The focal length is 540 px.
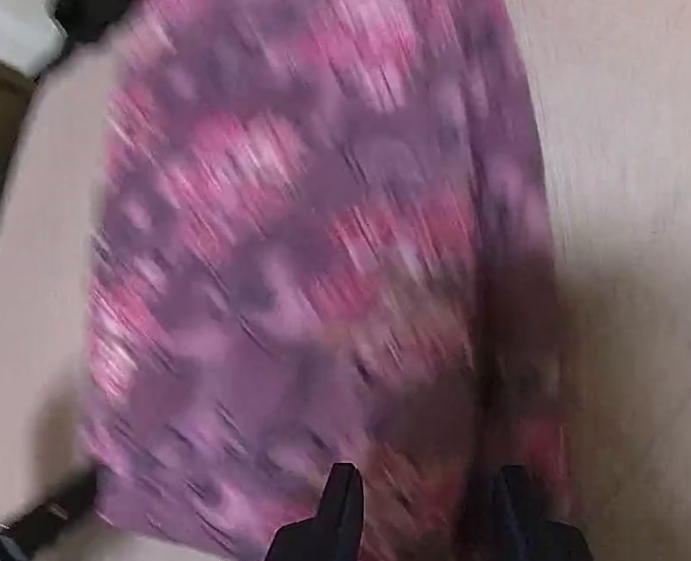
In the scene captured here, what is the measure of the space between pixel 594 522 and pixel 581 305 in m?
0.051

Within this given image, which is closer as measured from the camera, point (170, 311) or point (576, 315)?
point (576, 315)

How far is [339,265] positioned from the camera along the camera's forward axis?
0.475ft

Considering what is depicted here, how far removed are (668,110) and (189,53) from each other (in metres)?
0.195

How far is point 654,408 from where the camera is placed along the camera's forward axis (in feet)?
0.320

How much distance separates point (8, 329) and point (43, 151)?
0.249 metres

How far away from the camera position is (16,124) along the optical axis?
3.540 feet

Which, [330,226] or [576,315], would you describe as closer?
[576,315]

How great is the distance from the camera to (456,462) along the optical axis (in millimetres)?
114

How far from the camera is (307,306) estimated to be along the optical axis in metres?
0.146

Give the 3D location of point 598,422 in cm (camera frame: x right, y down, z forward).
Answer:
(5.6, 3.1, 10.5)

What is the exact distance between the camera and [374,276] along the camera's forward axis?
0.454 ft

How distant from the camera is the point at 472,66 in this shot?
0.148 meters

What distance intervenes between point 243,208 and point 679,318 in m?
0.138

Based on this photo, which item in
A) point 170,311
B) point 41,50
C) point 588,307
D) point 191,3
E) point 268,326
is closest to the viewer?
point 588,307

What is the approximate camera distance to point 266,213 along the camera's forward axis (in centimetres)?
17.2

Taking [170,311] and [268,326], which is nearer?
[268,326]

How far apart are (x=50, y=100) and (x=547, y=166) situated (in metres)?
0.752

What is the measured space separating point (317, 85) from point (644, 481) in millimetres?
155

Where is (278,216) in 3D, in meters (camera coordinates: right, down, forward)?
(-0.021, -0.020, 0.168)

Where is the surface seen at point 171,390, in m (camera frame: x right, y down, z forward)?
(-0.058, 0.035, 0.167)

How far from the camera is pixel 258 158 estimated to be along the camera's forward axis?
0.183 m

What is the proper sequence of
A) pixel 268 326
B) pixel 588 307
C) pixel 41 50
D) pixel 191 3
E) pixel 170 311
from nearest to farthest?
1. pixel 588 307
2. pixel 268 326
3. pixel 170 311
4. pixel 191 3
5. pixel 41 50
